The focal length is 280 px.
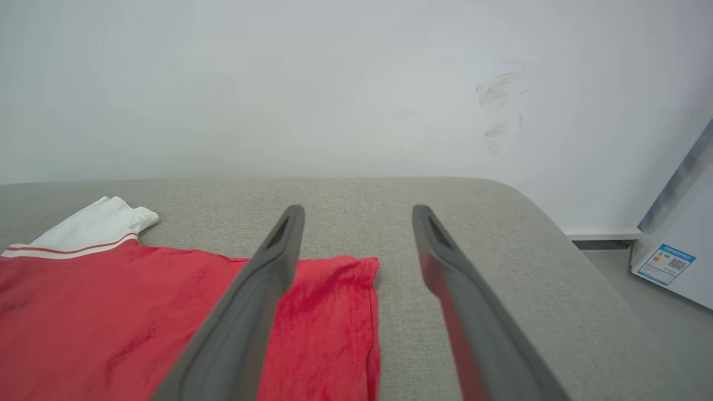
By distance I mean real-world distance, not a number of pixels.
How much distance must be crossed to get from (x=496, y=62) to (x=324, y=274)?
0.52 m

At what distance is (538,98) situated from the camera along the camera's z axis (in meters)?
0.56

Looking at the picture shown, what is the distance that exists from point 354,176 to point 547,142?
1.462 ft

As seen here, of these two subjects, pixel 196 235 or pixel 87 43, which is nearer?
pixel 196 235

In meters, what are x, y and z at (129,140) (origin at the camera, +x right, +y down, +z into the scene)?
(-0.518, -0.130, 0.611)

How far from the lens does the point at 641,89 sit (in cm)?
54.1

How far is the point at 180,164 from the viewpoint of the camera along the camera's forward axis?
2.100ft

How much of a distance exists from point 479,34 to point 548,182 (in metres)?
0.40

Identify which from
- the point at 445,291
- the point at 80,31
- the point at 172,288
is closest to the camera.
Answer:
the point at 445,291

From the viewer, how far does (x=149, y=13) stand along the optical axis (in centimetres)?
47.7

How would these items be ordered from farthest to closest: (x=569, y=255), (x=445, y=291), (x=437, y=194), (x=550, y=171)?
(x=550, y=171) > (x=437, y=194) > (x=569, y=255) > (x=445, y=291)

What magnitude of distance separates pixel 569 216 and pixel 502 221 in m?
0.52

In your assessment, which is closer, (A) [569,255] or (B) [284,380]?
(B) [284,380]

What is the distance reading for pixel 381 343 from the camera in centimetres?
22.5

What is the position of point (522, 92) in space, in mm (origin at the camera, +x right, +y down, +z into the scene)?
(342, -214, 550)

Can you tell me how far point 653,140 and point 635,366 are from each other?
0.66 metres

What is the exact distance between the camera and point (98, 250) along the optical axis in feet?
1.00

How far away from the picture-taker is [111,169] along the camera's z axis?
65.2 centimetres

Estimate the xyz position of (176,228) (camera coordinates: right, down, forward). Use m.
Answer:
(-0.226, 0.040, 0.341)

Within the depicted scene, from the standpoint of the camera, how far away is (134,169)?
25.65 inches

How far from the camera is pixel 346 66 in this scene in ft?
1.73

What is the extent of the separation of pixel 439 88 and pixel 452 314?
55.8 centimetres
